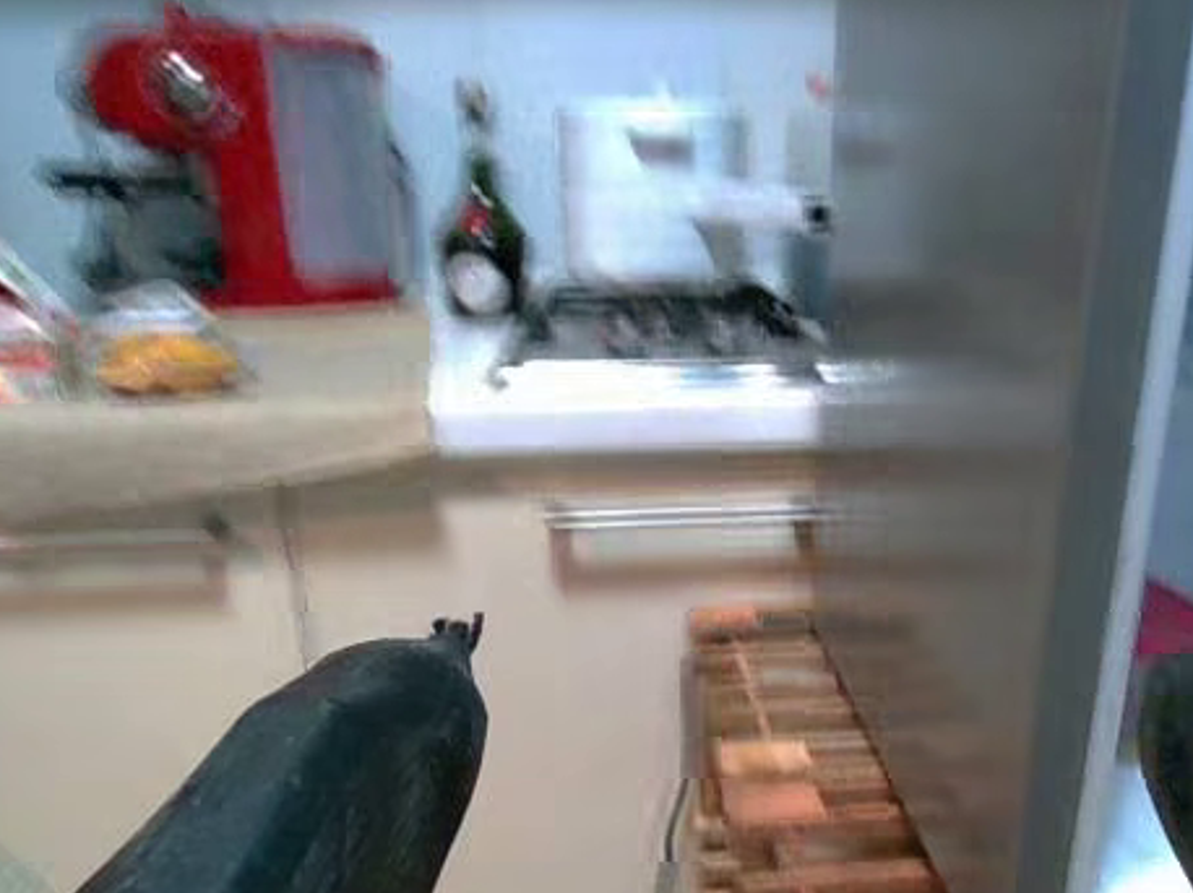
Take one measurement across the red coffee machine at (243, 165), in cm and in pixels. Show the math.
Actual size ≈ 24.1 cm
Endpoints: (236, 23), (251, 306)
Size in pixels = √((251 − 236)² + (306 − 23)²) = 283 px
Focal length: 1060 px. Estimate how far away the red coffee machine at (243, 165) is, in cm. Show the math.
Depth = focal length × actual size / size in pixels = 1060 × 24.1 / 283 = 90.3 cm
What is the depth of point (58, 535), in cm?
72.3
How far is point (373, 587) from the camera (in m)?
0.77
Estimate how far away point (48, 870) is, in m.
0.83
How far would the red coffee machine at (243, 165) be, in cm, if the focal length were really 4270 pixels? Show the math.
Depth = focal length × actual size / size in pixels = 4270 × 24.1 / 283 = 363.6 cm
